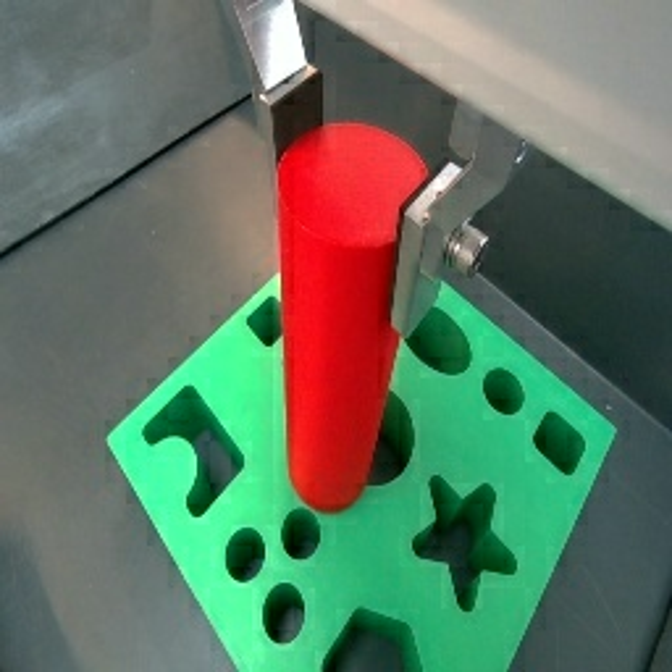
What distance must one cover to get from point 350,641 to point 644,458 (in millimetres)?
240

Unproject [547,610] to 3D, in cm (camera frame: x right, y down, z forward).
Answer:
(13.8, 13.0, 25.6)

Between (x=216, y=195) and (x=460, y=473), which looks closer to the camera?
(x=460, y=473)

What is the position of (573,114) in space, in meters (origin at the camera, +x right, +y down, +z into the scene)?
(0.039, -0.027, 0.065)

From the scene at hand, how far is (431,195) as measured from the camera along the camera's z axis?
0.377 ft

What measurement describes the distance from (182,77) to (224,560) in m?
0.420

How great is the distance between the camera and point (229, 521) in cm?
23.4

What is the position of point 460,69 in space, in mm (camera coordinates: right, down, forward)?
(24, -37, 75)

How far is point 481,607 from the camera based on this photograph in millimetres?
214

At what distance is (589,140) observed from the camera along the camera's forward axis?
0.065 meters

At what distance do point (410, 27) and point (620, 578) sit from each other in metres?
0.303

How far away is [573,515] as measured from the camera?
0.235 meters

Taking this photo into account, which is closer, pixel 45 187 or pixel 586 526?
pixel 586 526

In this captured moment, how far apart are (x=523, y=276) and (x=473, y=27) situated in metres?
0.317

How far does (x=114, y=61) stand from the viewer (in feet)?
1.441

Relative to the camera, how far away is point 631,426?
31.3cm

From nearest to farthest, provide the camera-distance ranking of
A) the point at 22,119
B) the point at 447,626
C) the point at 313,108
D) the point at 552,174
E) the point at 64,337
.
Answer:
the point at 313,108 < the point at 447,626 < the point at 552,174 < the point at 64,337 < the point at 22,119

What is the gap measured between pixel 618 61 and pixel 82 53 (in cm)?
51.0

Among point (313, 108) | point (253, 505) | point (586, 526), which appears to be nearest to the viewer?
point (313, 108)

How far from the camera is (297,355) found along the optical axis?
0.160 m

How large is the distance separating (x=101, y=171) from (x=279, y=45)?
38.5cm

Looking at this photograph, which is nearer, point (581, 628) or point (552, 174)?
point (581, 628)

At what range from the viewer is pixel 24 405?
1.062 feet
